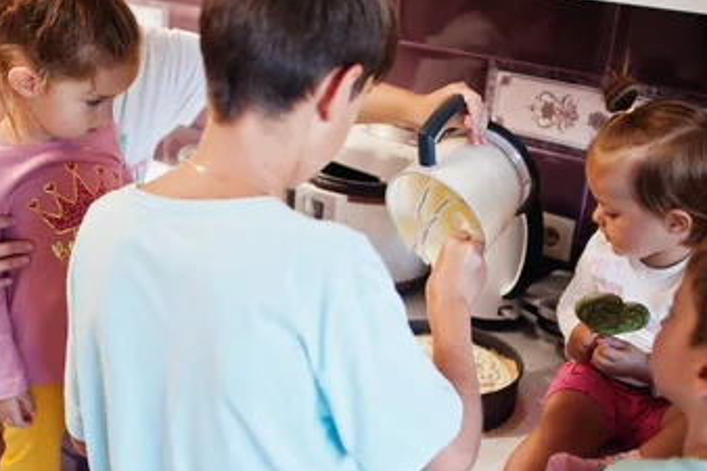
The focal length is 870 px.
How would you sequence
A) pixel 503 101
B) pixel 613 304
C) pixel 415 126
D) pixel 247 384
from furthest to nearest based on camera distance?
pixel 503 101
pixel 415 126
pixel 613 304
pixel 247 384

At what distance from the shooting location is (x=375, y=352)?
2.44 ft

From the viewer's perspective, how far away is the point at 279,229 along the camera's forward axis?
718 millimetres

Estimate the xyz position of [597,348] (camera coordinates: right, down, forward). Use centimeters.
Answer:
(33, 15, 119)

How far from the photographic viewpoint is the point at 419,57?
1736 mm

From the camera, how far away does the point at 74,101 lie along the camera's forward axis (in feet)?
3.63

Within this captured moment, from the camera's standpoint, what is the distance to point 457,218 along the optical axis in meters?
1.20

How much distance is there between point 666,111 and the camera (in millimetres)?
1126

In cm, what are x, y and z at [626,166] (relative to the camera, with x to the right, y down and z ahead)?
(35, -9, 112)

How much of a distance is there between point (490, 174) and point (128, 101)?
61 cm

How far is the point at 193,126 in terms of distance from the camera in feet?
7.28

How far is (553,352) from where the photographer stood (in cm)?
144

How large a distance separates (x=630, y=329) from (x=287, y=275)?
0.58 m

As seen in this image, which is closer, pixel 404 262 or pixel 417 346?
pixel 417 346

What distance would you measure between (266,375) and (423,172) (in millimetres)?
483

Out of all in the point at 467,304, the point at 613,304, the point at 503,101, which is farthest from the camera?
the point at 503,101

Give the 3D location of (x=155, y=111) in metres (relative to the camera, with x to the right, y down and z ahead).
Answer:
(-0.32, -0.20, 1.44)

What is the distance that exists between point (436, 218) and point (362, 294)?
503 mm

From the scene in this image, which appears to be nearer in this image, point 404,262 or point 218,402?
point 218,402

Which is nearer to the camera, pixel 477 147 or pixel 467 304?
pixel 467 304

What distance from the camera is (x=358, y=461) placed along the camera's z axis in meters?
0.81

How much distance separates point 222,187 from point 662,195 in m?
0.62

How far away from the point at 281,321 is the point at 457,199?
0.51m
